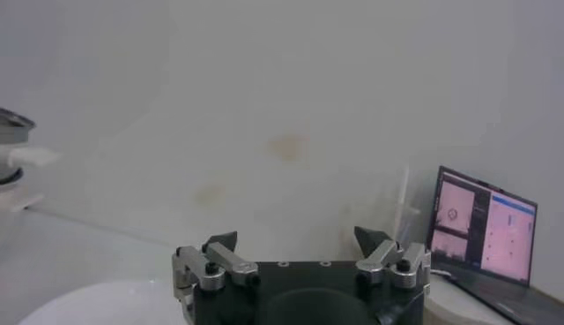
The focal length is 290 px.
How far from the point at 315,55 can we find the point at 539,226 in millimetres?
856

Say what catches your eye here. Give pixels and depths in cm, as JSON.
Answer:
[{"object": "laptop screen", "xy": [480, 234], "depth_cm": 75.8}]

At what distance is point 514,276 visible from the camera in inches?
30.60

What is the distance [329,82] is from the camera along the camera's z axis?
2.356 ft

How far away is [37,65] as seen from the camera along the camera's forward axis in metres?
0.632

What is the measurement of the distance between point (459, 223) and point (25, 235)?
37.54 inches

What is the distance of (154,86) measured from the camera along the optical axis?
67.7 cm

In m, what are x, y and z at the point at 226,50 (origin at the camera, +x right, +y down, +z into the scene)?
(-0.134, -0.273, 0.676)

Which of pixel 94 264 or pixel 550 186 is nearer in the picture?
pixel 94 264

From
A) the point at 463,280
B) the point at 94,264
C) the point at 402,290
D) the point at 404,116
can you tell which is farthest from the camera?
the point at 404,116

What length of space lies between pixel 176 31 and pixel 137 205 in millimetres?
413

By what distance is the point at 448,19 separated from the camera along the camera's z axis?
76.2 centimetres

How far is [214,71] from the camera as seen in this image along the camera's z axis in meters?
0.682

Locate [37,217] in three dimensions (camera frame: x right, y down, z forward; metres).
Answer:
(-0.521, 0.105, 0.607)

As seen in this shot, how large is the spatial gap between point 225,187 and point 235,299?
584 millimetres

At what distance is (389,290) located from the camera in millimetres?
145

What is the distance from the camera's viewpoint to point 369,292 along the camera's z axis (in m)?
0.141

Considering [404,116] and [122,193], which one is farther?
[404,116]
